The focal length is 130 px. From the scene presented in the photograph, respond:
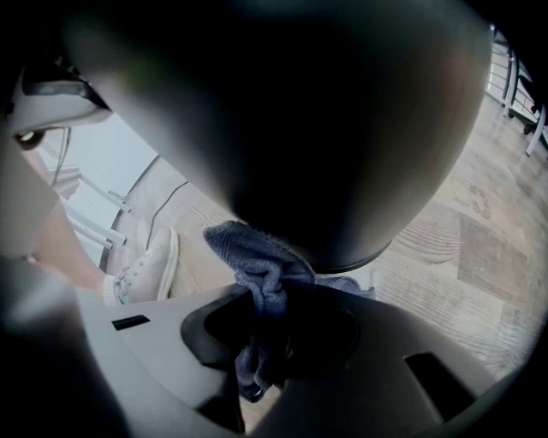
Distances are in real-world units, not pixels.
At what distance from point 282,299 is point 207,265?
0.617ft

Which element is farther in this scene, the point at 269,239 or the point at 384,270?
the point at 384,270

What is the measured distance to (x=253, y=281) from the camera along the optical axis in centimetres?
8.7

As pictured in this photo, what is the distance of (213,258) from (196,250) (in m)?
0.060

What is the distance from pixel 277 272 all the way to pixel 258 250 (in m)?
0.021

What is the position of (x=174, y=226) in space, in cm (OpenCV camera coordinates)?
(-29.4, 2.8, 33.4)

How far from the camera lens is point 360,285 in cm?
12.1

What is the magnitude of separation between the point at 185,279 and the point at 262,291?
9.15 inches

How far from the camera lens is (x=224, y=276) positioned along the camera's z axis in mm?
193

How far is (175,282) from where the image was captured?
0.227m

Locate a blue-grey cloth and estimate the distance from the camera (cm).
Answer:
(256, 265), 8.7 cm

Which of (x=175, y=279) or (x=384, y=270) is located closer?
(x=384, y=270)

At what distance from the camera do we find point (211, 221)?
0.272 metres

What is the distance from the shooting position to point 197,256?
0.783 feet

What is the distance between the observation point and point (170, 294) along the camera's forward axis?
215 mm

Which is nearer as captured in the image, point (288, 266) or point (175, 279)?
point (288, 266)

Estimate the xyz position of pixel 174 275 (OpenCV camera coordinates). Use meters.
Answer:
(-0.220, 0.131, 0.235)

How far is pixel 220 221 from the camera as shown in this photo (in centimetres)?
26.0
